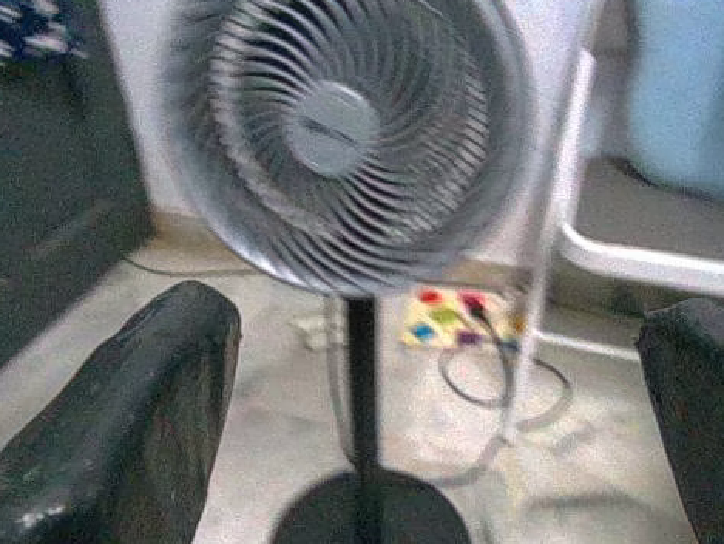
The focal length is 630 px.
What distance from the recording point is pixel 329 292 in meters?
0.46

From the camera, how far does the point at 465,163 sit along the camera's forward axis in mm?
421

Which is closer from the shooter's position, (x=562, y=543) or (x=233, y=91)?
(x=233, y=91)

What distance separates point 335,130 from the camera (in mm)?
415

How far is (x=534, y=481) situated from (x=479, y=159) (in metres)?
0.68

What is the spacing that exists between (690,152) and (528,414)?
487 mm

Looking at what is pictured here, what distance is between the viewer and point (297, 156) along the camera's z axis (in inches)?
16.94

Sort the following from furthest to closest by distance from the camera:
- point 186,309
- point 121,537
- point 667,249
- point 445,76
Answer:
point 667,249 → point 445,76 → point 186,309 → point 121,537

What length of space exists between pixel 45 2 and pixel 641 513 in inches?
48.16

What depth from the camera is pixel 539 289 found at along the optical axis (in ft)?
3.25

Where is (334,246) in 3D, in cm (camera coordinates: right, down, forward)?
(-1.9, -1.8, 46.2)

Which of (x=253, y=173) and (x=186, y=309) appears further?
(x=253, y=173)

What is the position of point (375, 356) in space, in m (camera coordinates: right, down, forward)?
(0.016, 0.091, 0.673)

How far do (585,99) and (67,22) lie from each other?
0.88 metres

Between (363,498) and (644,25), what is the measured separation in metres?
0.78

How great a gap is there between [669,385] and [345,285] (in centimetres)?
37.4

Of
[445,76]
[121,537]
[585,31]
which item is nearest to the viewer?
[121,537]

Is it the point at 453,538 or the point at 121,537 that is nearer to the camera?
the point at 121,537

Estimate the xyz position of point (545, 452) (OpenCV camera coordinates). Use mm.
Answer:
(296, 289, 982)

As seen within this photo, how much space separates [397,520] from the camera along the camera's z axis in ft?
2.90

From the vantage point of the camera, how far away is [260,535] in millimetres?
893

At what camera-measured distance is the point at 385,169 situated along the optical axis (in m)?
0.43

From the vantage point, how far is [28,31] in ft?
3.44
